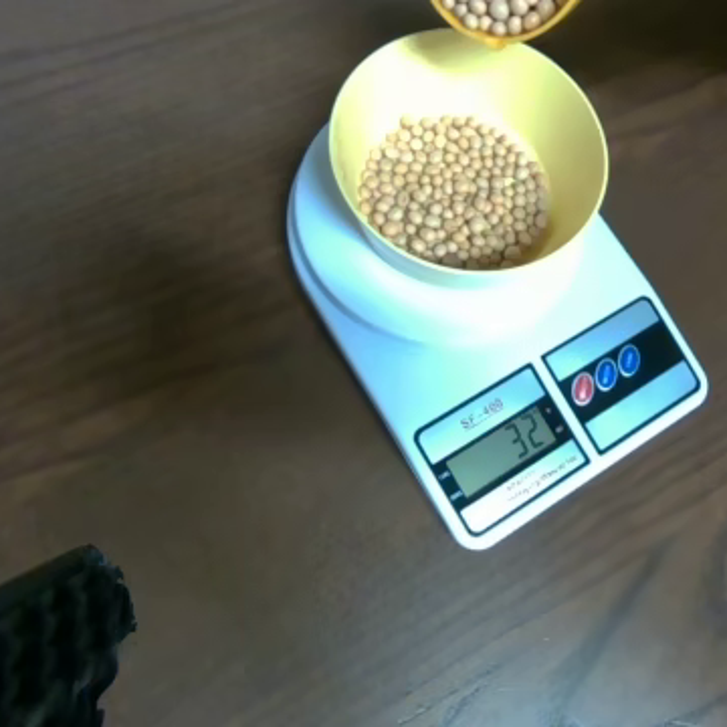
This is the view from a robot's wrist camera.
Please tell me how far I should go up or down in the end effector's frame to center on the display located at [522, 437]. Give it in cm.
9.4 cm down.
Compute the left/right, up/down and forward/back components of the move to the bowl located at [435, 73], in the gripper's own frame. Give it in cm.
0.4 cm left / 5.9 cm up / 25.9 cm forward.
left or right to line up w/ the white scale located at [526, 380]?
Right.
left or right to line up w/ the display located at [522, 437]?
Right.
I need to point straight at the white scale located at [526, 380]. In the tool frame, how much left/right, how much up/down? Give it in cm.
3.9 cm right / 7.3 cm down.
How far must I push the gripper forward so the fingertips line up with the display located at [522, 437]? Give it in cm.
~19.1 cm.
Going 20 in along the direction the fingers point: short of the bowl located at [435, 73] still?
No.
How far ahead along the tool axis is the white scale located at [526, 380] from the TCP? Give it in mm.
~207 mm.
